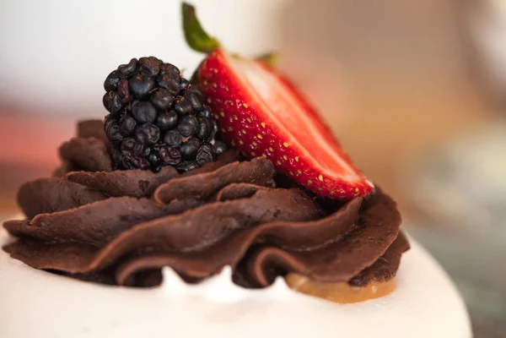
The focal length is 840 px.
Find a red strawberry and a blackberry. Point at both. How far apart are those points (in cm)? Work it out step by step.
Red strawberry: pixel (274, 122), depth ≈ 15.2 cm
Blackberry: pixel (158, 118), depth ≈ 14.0 cm
Difference across the image ≈ 2.0 cm
Depth difference = 15.2 - 14.0 = 1.2 cm
Distance = √(difference across the image² + depth difference²) = √(2.0² + 1.2²) = 2.3 cm
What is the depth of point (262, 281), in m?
0.14
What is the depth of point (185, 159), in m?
0.14
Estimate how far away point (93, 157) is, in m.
0.15
